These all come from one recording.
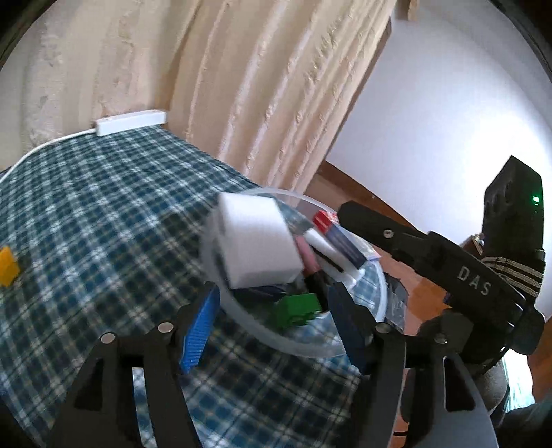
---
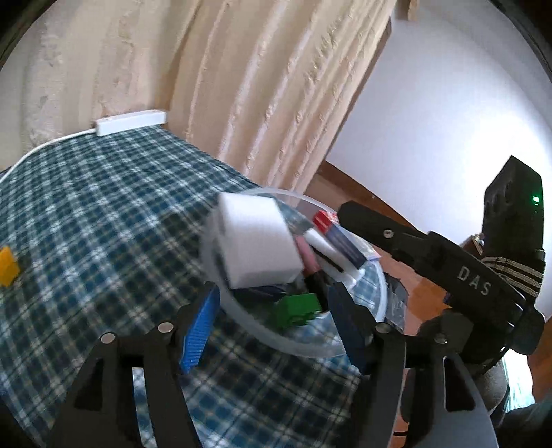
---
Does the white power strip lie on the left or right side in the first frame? left
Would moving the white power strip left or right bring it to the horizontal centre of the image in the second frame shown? right
